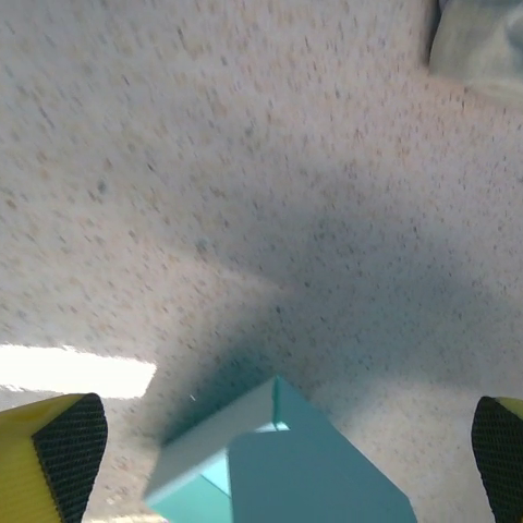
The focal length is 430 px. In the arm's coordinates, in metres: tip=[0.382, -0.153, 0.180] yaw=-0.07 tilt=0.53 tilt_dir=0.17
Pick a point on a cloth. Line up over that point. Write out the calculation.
Cloth: at (489, 49)
Where the gripper would land: (137, 232)
Offset right in the image ≈ 0.203 m
Offset up in the image ≈ 0.096 m
Image right, in the arm's axes = (cos(yaw), sin(yaw)) = (cos(-0.07), sin(-0.07)) = (0.998, -0.070)
Image up, in the arm's axes = (-sin(yaw), cos(yaw)) = (0.070, 0.998)
Move = offset right · image right + offset up · image up = 0.203 · (0.998, -0.070) + 0.096 · (0.070, 0.998) = (0.209, 0.082) m
Target = tip + move = (0.382, -0.153) + (0.209, 0.082) = (0.591, -0.071) m
Distance to move = √(0.209² + 0.082²) = 0.225 m
Already lined up (within 0.02 m)? 0.225 ≥ 0.02, so no
